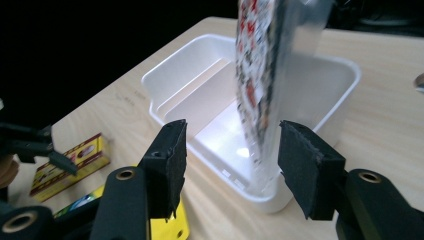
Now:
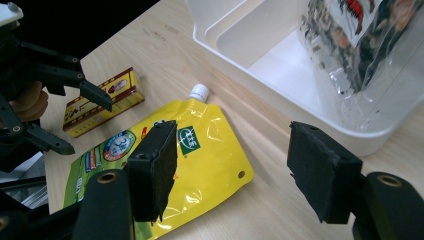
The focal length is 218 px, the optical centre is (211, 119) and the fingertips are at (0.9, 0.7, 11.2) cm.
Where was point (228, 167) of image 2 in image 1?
[171, 227]
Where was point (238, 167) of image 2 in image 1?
[178, 227]
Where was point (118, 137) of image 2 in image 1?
[82, 200]
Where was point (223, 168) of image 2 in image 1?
[167, 227]
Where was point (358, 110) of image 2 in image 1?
[262, 176]
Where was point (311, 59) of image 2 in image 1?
[242, 128]
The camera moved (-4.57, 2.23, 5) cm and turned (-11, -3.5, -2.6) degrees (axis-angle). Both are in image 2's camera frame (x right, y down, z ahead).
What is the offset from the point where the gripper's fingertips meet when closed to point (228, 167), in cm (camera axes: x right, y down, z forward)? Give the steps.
Same point in image 1: (171, 227)
Lens distortion: small
Corrected for the turn = (171, 227) rotated by (11, 3.5, 2.6) degrees = (183, 177)
Disparity in x = 183 - 228 = -45 px
Pixels from centre = 183 - 211 = -28 px
Depth = (focal length × move right - pixels from centre × move ahead) / disparity = (218 × (-4.57) - (-28) × 5) / (-45) = (-996.26 - (-140)) / (-45) = -856.26 / (-45) = 19.0 cm
Right of the camera = (x - centre x) × depth / focal length = (228 - 211) × 19.0 / 218 = 1.5 cm
Down from the camera = (y - centre y) × depth / focal length = (167 - 119) × 19.0 / 218 = 4.2 cm
From the fingertips = (right, down, depth) - fingertips = (1.5, 4.2, 19.0) - (0.9, 0.7, 11.2) = (0.6, 3.5, 7.8) cm
Between the fingers? no
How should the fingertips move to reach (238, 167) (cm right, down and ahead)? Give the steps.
Same point in image 1: (178, 227)
Lens distortion: small
Corrected for the turn = (178, 227) rotated by (11, 3.5, 2.6) degrees = (190, 177)
Disparity in x = 190 - 238 = -48 px
Pixels from centre = 190 - 211 = -21 px
Depth = (focal length × move right - pixels from centre × move ahead) / disparity = (218 × (-4.57) - (-21) × 5) / (-48) = (-996.26 - (-105)) / (-48) = -891.26 / (-48) = 18.6 cm
Right of the camera = (x - centre x) × depth / focal length = (238 - 211) × 18.6 / 218 = 2.3 cm
Down from the camera = (y - centre y) × depth / focal length = (167 - 119) × 18.6 / 218 = 4.1 cm
From the fingertips = (right, down, depth) - fingertips = (2.3, 4.1, 18.6) - (0.9, 0.7, 11.2) = (1.4, 3.4, 7.4) cm
Between the fingers? no
